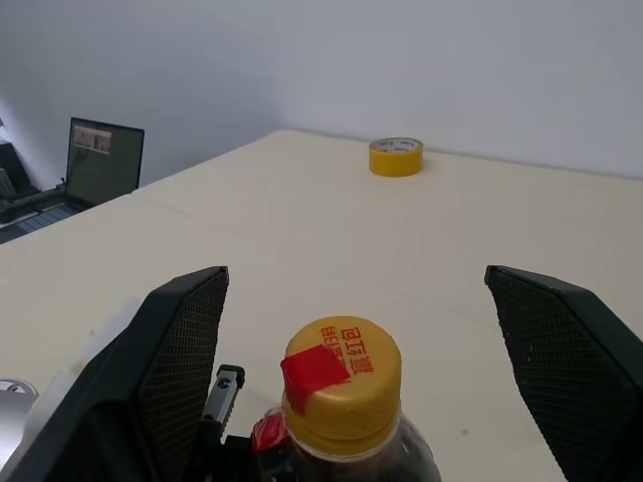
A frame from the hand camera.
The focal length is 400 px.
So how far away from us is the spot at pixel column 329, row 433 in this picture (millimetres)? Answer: 84 millimetres
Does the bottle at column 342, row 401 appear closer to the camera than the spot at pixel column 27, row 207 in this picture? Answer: yes
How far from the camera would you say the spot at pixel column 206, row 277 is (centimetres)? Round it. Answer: 9 centimetres
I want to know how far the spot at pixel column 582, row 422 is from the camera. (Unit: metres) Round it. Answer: 0.07 metres
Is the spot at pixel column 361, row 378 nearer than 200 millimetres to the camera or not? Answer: yes
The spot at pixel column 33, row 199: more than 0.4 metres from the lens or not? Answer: yes
